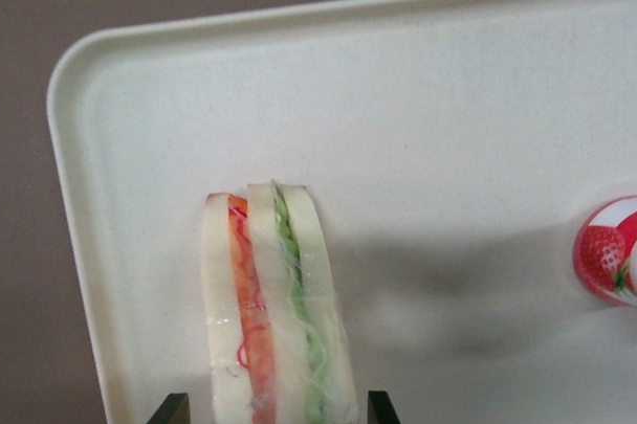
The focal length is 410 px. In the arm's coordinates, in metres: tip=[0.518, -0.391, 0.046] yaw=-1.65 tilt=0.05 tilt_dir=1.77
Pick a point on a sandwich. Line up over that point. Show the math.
Sandwich: at (277, 346)
Going straight down, the gripper lands at: (274, 387)
Offset right in the image: about 0.005 m
Offset up in the image: about 0.029 m
Image right, in the arm's axes = (cos(yaw), sin(yaw)) = (cos(-1.65), sin(-1.65)) = (-0.079, -0.997)
Image up, in the arm's axes = (-sin(yaw), cos(yaw)) = (0.997, -0.079)
Move = offset right * image right + offset up * image up = 0.005 * (-0.079, -0.997) + 0.029 * (0.997, -0.079) = (0.029, -0.007) m
Goal = tip + move = (0.518, -0.391) + (0.029, -0.007) = (0.547, -0.398) m
Length of the move = sqrt(0.029^2 + (-0.007)^2) = 0.030 m
Lined up already (within 0.02 m)? 0.030 >= 0.02, so no
